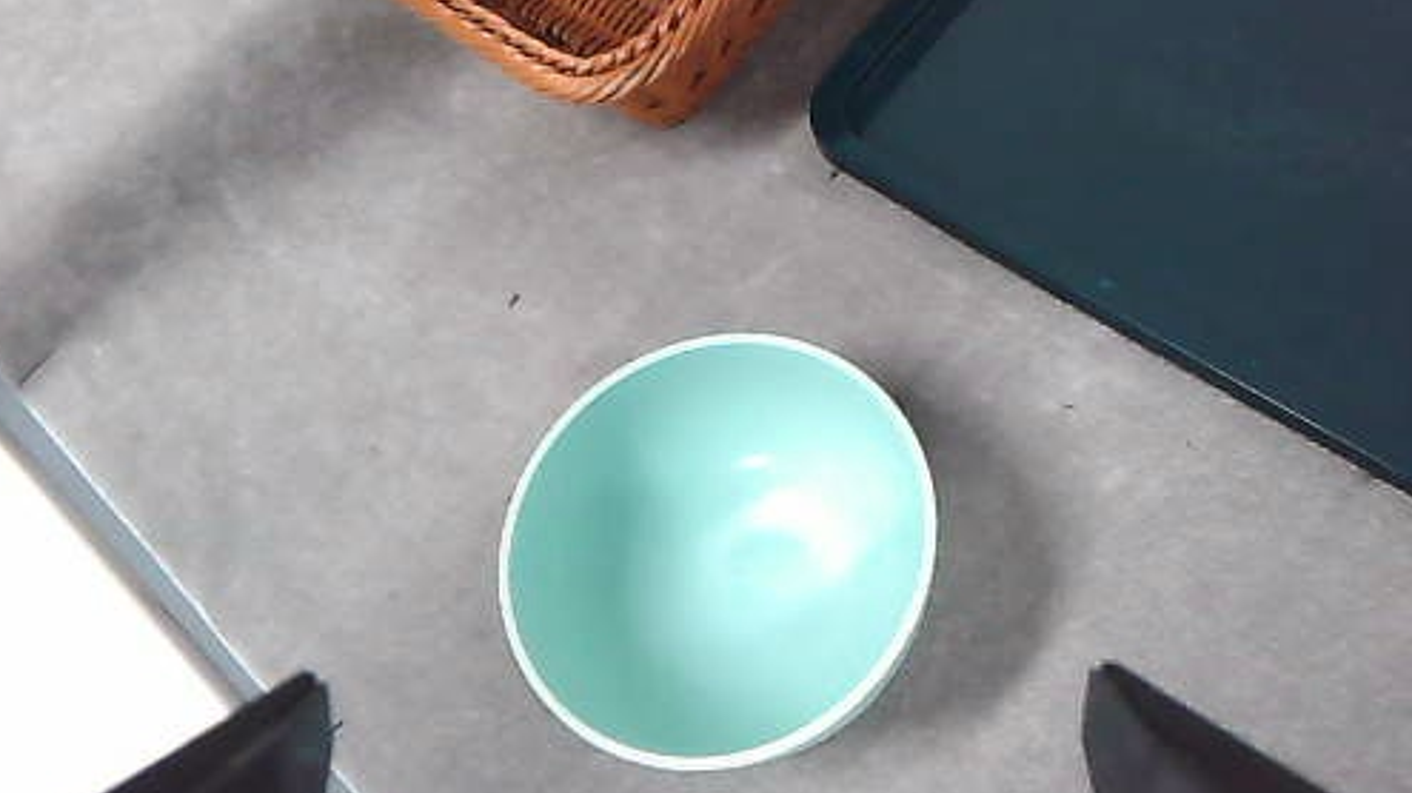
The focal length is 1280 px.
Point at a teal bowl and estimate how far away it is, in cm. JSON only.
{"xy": [720, 546], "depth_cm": 39.7}
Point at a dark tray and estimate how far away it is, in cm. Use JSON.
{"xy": [1276, 121], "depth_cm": 39.6}
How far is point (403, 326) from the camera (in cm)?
47.6
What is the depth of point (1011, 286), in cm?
40.5
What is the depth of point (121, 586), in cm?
46.8
